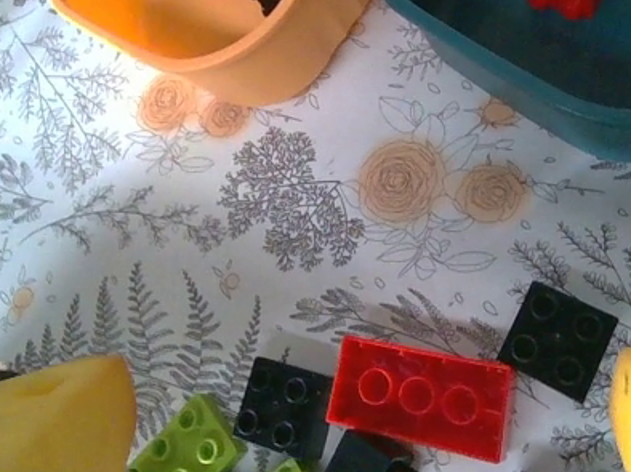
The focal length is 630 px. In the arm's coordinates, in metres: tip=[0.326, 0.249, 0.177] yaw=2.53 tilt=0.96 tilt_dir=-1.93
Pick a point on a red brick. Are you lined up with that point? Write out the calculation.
Red brick: at (422, 399)
Spot straight below the gripper: (508, 428)
Offset right in the picture ≈ -0.029 m
Offset up in the picture ≈ 0.010 m
Picture right, in the arm's axes = (cos(yaw), sin(yaw)) = (cos(2.53), sin(2.53)) = (-0.819, 0.574)
Picture up, in the arm's axes = (-sin(yaw), cos(yaw)) = (-0.574, -0.819)
Move = offset right × picture right + offset up × picture up = -0.029 × (-0.819, 0.574) + 0.010 × (-0.574, -0.819) = (0.018, -0.025) m
Target = tip + move = (0.326, 0.249) + (0.018, -0.025) = (0.344, 0.224) m
Length of the move = √(0.018² + (-0.025)²) = 0.031 m
Lined up (within 0.02 m)? 0.031 ≥ 0.02, so no
